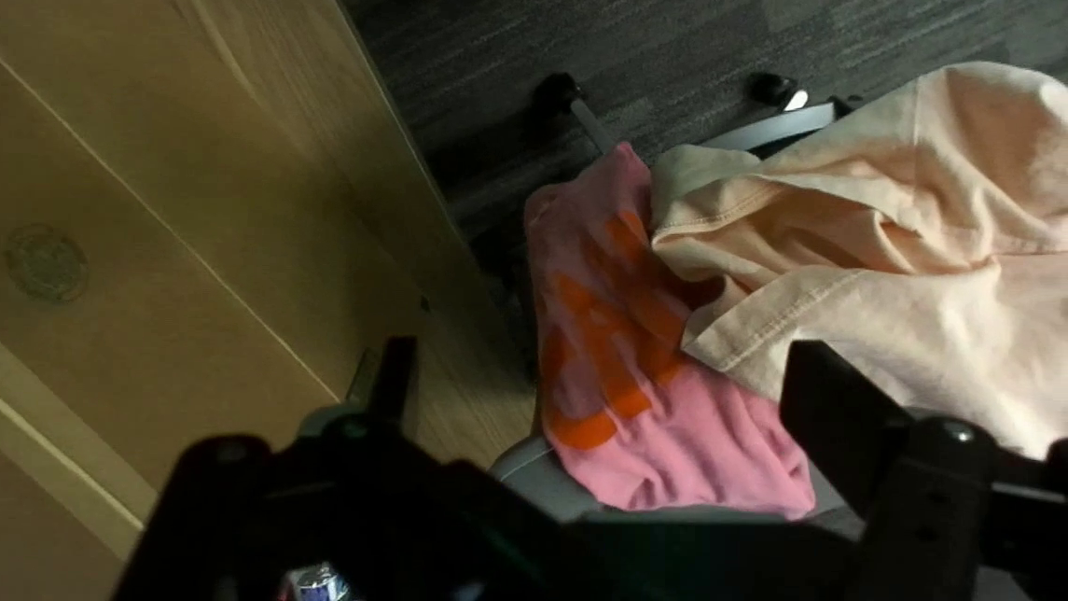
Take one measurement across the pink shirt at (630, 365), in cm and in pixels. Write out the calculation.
Physical size: about 22.9 cm
Opposite edges: (535, 193), (707, 505)
Size in pixels = sqrt((707 - 535)^2 + (505 - 193)^2) = 356 px
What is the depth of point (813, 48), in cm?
133.2
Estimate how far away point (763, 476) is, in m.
0.338
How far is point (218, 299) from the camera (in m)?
0.421
